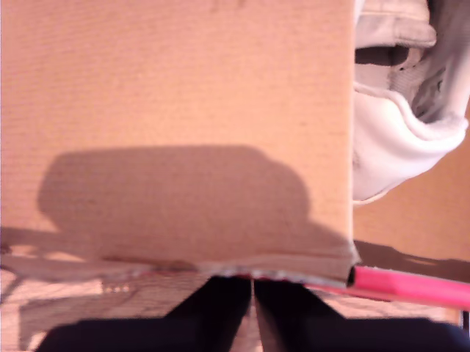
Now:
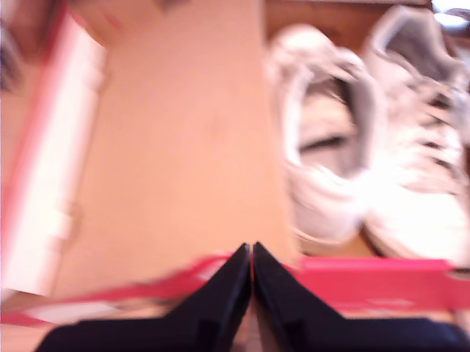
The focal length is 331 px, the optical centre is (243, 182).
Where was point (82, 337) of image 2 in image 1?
on the gripper
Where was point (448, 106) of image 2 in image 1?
out of view
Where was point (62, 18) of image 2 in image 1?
out of view
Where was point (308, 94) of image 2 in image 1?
out of view
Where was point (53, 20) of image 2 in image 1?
out of view
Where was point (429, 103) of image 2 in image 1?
out of view
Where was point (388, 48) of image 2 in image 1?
out of view
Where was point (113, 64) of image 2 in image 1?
out of view
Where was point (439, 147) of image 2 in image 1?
out of view
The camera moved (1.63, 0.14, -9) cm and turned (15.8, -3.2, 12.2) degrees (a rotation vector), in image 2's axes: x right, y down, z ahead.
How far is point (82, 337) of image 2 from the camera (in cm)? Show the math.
Match in image 1: it moves with the camera, so can't triangulate
Depth ≈ 5.5 cm
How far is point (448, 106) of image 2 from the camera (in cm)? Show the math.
Match in image 1: out of view, so can't triangulate
Depth ≈ 27.7 cm
